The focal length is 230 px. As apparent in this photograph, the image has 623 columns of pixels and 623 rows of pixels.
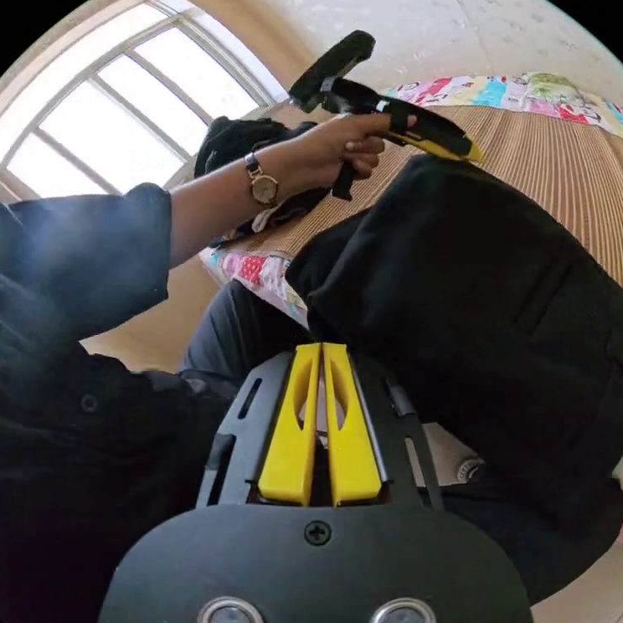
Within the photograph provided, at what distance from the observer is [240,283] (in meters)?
0.520

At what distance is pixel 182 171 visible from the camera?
1236 mm

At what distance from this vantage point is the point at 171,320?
1.341m

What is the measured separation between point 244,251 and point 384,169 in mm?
385

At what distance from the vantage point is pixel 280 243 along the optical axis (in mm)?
486

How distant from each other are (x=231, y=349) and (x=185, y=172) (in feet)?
4.705

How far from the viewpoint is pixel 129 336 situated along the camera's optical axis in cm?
116.0

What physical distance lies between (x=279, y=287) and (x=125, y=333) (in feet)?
4.211

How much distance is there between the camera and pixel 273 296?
416 millimetres

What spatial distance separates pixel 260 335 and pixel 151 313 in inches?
46.99

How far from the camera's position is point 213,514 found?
0.041 m

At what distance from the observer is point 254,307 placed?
0.470 m

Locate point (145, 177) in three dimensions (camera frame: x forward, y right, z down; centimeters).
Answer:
(114.4, -101.8, -87.5)

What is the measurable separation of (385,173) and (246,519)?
0.547m

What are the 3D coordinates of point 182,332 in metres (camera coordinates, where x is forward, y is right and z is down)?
(1.396, -0.835, 0.107)

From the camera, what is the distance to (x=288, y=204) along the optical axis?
509mm

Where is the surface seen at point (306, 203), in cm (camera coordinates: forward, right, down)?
(50.5, -1.1, -24.2)

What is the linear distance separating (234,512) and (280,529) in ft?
0.043
